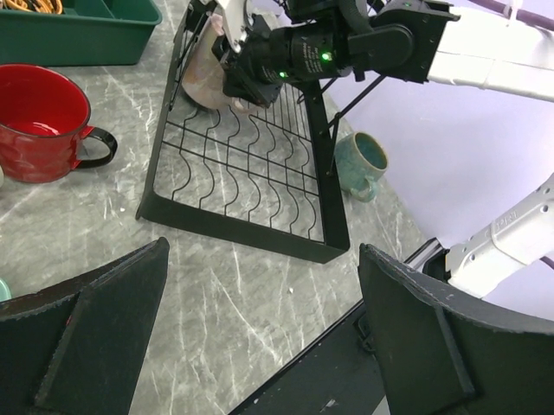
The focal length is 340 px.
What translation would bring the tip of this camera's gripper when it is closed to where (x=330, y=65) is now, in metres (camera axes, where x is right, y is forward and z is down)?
(0.060, 0.185, -0.161)

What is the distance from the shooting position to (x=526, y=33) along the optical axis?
27.3cm

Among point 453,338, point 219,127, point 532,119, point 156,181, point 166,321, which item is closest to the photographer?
point 453,338

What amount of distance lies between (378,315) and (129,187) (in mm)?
371

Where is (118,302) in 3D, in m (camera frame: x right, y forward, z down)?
(-0.048, 0.102, 0.028)

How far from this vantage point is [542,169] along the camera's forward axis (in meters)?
0.616

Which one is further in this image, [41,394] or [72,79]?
[72,79]

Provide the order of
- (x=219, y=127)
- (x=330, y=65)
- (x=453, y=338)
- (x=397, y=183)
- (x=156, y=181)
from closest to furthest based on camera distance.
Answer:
1. (x=453, y=338)
2. (x=330, y=65)
3. (x=156, y=181)
4. (x=219, y=127)
5. (x=397, y=183)

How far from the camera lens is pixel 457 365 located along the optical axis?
0.068m

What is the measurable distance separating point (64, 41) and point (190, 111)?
181 millimetres

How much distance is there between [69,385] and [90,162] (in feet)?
1.143

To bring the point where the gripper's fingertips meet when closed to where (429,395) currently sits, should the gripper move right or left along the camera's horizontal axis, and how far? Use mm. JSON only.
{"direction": "right", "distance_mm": 43}

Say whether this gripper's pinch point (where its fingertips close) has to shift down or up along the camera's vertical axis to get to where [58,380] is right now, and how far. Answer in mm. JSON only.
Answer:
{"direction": "down", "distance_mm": 21}

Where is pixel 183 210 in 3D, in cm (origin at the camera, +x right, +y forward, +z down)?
(-9.9, 36.5, 0.1)

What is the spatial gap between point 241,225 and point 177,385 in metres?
0.180

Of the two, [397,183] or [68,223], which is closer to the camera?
[68,223]

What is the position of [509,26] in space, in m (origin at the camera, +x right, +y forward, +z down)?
(0.191, 0.275, -0.150)

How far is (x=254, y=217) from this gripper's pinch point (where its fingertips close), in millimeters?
348

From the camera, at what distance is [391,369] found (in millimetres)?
106

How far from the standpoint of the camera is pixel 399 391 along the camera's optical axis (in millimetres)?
99

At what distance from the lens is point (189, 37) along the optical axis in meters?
0.503

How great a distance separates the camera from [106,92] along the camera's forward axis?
1.515ft

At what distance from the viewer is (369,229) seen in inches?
25.93

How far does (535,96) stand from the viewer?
0.295 m

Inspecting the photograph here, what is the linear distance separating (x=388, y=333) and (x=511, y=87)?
29.3cm

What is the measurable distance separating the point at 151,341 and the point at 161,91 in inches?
14.46

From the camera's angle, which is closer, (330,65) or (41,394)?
(41,394)
